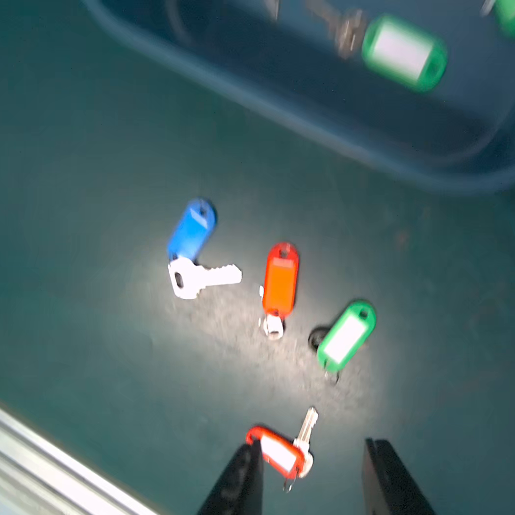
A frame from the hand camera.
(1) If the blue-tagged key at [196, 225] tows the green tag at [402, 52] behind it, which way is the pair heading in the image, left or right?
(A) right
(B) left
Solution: (B) left
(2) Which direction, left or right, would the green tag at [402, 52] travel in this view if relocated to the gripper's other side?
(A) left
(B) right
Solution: (A) left
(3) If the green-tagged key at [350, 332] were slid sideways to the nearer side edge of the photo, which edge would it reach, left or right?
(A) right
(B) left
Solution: (A) right
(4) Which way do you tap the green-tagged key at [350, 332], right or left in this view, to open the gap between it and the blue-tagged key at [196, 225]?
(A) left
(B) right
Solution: (B) right
